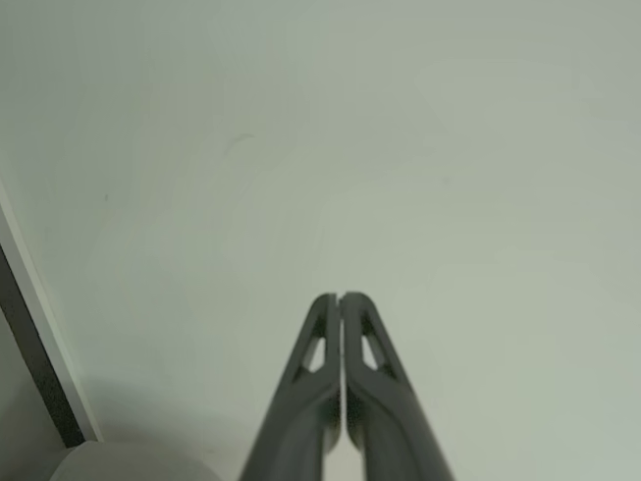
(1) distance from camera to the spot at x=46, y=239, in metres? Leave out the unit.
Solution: 0.646
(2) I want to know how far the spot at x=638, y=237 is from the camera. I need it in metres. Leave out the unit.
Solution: 0.600
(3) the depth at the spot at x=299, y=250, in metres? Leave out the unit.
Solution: 0.635
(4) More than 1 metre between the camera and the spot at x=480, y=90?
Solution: No
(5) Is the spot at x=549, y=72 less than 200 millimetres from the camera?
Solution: No
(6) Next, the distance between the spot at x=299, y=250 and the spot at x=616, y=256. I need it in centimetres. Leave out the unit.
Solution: 41.5
